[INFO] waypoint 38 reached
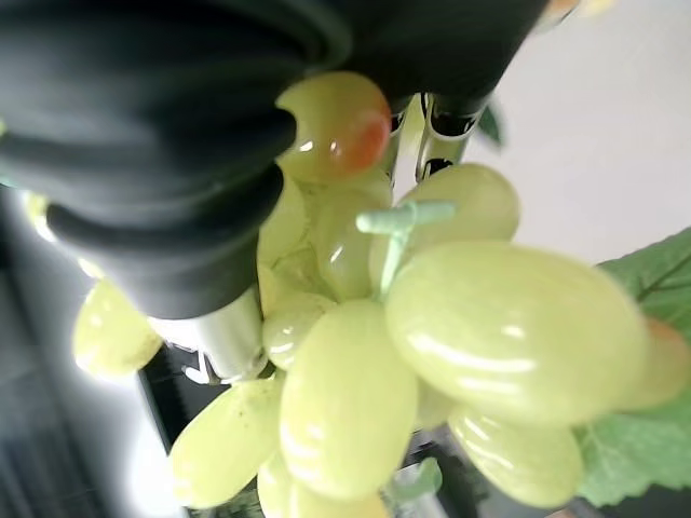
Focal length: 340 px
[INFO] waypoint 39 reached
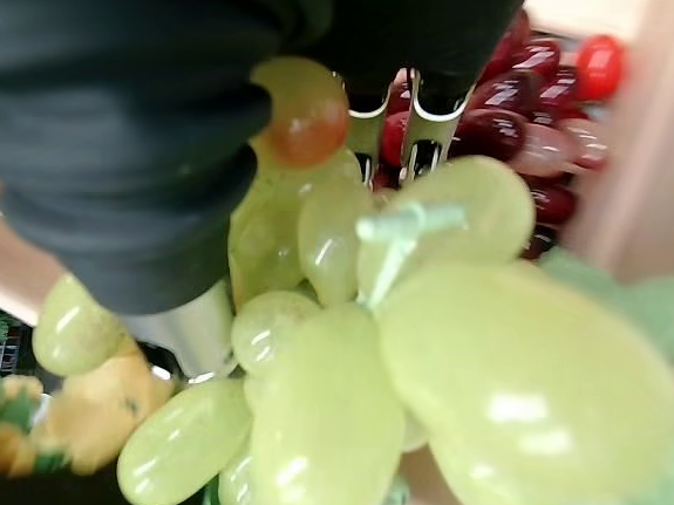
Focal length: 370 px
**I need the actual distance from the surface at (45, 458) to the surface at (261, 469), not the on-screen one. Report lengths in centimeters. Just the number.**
6.9

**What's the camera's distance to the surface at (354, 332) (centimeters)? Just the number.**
7.6

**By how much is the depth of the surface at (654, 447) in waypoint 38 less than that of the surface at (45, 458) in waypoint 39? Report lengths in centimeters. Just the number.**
2.0

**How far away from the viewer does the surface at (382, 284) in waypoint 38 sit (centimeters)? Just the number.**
8.3

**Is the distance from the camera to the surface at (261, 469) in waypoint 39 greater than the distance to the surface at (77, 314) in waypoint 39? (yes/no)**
No

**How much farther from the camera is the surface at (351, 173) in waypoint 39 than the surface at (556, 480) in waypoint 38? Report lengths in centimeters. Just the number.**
3.0

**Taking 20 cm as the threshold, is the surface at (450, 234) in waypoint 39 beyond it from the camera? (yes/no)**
No

